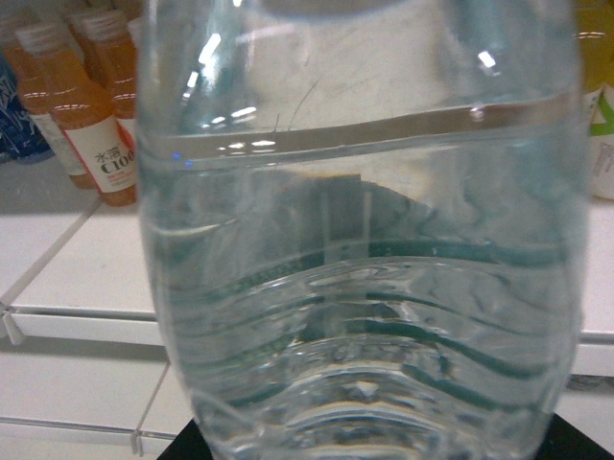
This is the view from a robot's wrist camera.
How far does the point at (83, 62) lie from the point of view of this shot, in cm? 39.9 cm
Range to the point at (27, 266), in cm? 41.8 cm
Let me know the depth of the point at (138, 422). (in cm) 57.7 cm
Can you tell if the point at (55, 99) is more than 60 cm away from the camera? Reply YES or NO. NO
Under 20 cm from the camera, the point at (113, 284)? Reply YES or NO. NO
